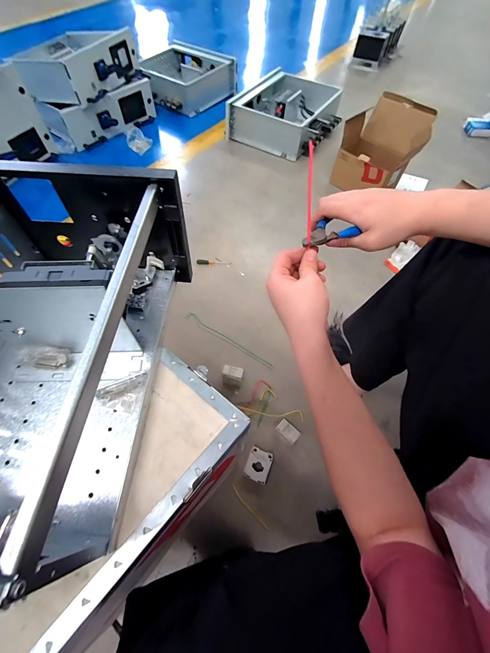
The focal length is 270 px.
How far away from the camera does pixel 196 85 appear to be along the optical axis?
174.2 cm

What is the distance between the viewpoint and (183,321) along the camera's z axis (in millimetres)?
981

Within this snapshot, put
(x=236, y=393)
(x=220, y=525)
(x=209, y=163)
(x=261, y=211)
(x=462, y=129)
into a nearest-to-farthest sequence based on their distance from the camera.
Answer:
1. (x=220, y=525)
2. (x=236, y=393)
3. (x=261, y=211)
4. (x=209, y=163)
5. (x=462, y=129)

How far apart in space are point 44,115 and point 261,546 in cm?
227.6

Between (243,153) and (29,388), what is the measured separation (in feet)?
5.296

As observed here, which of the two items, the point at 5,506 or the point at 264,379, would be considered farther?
the point at 264,379

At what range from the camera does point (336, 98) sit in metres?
1.615

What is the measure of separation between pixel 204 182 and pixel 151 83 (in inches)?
38.26

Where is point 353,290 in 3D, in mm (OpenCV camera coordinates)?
(411, -131, 1095)

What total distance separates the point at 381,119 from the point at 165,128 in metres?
1.294

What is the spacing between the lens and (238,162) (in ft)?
4.958

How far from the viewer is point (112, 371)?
0.380 metres

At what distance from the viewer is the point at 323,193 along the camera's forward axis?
4.796 feet

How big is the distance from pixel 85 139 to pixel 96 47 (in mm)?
416

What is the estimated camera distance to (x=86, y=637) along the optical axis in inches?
18.15

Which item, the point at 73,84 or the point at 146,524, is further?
the point at 73,84

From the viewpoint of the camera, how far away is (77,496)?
0.962ft

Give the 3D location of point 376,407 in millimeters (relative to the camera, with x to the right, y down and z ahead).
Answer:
(382, 247, 830)

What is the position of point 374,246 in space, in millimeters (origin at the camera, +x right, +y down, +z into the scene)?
(183, -113, 416)

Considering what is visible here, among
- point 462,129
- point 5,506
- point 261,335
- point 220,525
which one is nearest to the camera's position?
point 5,506

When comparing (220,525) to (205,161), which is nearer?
(220,525)

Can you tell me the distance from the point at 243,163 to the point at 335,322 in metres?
1.067

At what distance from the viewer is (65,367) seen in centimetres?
37.3
